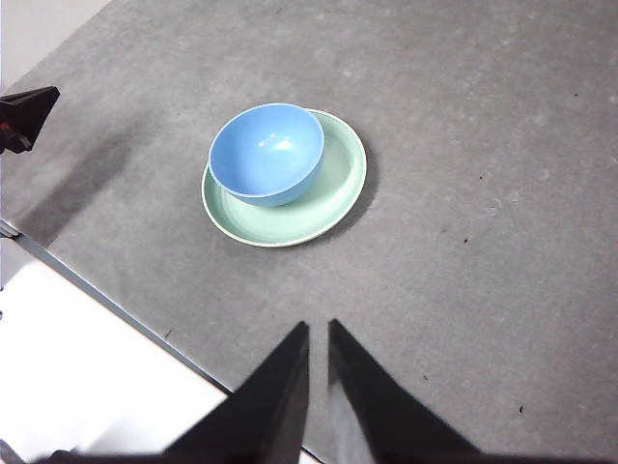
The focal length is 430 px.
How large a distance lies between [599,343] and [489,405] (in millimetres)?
114

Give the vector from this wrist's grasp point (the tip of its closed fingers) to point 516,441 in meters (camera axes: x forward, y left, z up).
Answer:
(0.240, -0.165, -0.145)

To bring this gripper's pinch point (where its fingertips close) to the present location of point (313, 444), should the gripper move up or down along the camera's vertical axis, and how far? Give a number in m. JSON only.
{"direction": "down", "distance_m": 0.161}

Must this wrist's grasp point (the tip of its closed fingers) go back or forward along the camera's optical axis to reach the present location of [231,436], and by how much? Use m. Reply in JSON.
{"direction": "back", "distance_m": 0.053}

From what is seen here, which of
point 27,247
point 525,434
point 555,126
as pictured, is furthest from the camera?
point 27,247

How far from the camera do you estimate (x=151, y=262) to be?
20.27 inches

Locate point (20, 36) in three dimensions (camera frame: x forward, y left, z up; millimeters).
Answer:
(715, 488, 321)

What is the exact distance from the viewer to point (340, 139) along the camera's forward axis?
53.7cm

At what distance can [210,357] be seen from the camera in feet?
1.465

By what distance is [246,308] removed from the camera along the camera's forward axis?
465 mm

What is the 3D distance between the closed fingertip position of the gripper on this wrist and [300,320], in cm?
33.1

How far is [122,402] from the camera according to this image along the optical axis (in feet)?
1.444

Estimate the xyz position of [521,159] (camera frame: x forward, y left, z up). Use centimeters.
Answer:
(49.1, -23.0, 8.0)

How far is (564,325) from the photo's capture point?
0.400m

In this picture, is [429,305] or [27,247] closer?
[429,305]

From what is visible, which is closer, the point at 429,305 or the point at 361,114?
the point at 429,305

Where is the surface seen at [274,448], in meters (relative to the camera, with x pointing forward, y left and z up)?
(0.074, 0.007, -0.037)

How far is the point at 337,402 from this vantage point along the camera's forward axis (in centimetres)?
10.1

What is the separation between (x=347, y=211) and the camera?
0.479m

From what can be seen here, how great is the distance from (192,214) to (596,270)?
44.2 centimetres

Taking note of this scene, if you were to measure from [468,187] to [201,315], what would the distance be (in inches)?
12.84

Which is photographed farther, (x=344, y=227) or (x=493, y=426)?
(x=344, y=227)

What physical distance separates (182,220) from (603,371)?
462mm

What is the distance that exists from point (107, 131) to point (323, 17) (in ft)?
1.206

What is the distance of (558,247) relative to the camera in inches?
17.15

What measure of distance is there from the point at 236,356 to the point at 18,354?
25.5cm

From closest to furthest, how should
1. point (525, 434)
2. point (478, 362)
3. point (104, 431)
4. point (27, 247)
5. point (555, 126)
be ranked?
point (525, 434)
point (478, 362)
point (104, 431)
point (555, 126)
point (27, 247)
